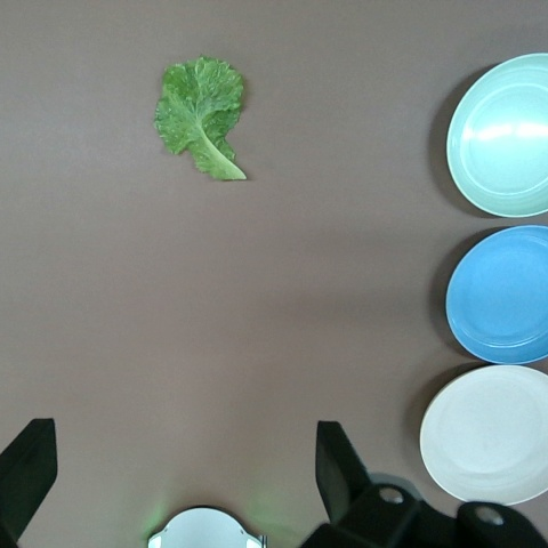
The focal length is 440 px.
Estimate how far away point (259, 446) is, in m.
0.700
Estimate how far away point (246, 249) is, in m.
0.630
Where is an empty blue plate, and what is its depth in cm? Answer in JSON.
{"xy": [513, 293], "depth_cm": 62.1}
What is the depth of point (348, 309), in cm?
64.3
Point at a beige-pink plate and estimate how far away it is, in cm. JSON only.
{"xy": [498, 433], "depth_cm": 67.0}
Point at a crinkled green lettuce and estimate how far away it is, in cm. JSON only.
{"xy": [202, 113], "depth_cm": 58.1}
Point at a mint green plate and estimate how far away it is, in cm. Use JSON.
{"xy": [513, 135], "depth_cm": 57.0}
